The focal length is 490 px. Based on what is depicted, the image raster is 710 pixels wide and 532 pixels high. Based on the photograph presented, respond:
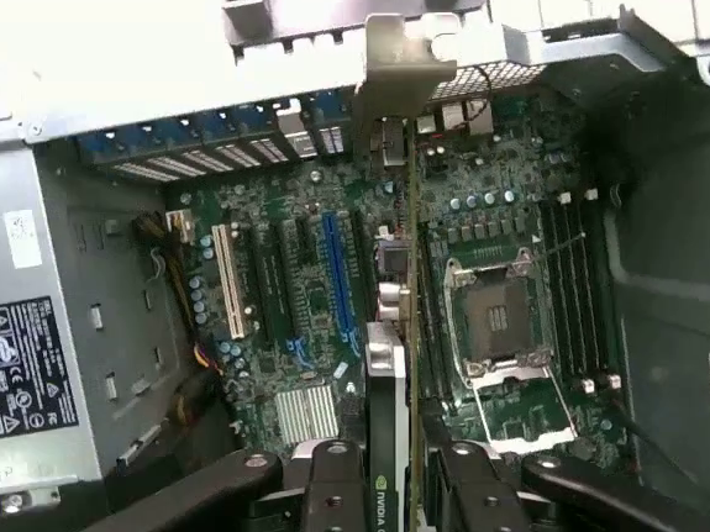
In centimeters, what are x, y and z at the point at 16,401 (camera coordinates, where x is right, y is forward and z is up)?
(-16.4, 23.5, -6.6)

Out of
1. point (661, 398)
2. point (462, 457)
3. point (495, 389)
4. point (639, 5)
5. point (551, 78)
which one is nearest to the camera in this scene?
point (462, 457)

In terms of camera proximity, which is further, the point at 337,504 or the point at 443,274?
the point at 443,274

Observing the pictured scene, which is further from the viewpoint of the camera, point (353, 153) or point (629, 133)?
point (353, 153)

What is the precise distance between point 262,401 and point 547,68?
0.31 m

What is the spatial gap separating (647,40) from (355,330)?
25.7cm

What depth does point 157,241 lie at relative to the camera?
311 millimetres

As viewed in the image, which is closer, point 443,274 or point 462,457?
point 462,457

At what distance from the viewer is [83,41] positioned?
0.39 m

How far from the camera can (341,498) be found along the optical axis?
8.6 cm

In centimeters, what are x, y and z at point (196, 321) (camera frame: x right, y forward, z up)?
(-12.1, 37.4, -4.3)

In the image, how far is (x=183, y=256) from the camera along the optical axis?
376 mm

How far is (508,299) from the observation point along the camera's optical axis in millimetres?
373

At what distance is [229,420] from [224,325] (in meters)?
0.07

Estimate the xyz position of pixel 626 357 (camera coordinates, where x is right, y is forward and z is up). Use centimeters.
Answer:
(21.0, 37.0, -7.1)

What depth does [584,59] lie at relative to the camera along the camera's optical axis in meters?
0.24

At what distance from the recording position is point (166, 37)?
38.5 centimetres

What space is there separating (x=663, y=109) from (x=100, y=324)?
33.4cm

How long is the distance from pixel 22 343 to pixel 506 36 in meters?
0.27

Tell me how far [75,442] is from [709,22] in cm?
35.7

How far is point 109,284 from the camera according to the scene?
0.28 m

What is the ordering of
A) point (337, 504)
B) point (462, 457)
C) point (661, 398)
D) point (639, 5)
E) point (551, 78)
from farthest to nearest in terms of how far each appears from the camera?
point (661, 398) → point (551, 78) → point (639, 5) → point (462, 457) → point (337, 504)

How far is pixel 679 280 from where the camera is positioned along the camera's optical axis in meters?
0.29
